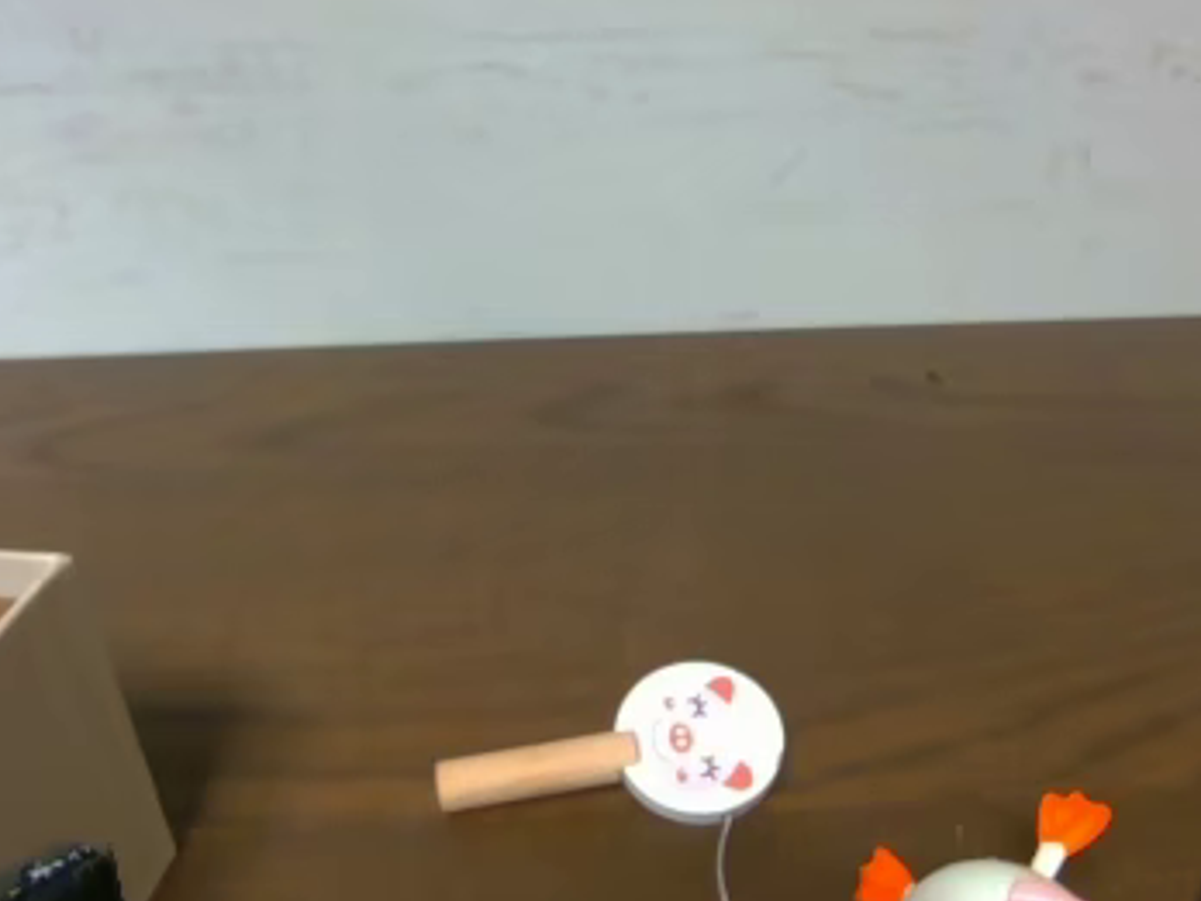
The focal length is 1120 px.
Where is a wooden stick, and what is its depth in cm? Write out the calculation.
Location: (567, 764)
Opposite edges: (436, 788), (637, 753)
Span in pixels = √((637 − 436)² + (788 − 753)²) = 204 px
True span ≈ 5.8 cm
Depth = focal length × true span / span in pixels = 1120 × 5.8 / 204 = 31.8 cm
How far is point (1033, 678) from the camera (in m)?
0.372
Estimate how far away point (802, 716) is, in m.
0.360
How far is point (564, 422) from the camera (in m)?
0.532
